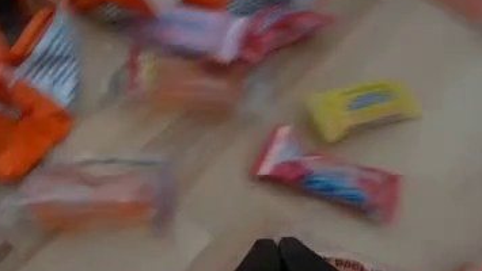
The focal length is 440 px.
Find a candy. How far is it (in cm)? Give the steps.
Pixel: (369, 105)
Opposite edges: (357, 87), (368, 124)
Apparent span = √((368 − 357)² + (124 − 87)²) = 39 px
True span ≈ 1.9 cm
Depth = focal length × true span / apparent span = 440 × 1.9 / 39 = 21.4 cm
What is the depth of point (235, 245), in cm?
17.0
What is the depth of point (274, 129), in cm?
18.9
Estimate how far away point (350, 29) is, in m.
0.236
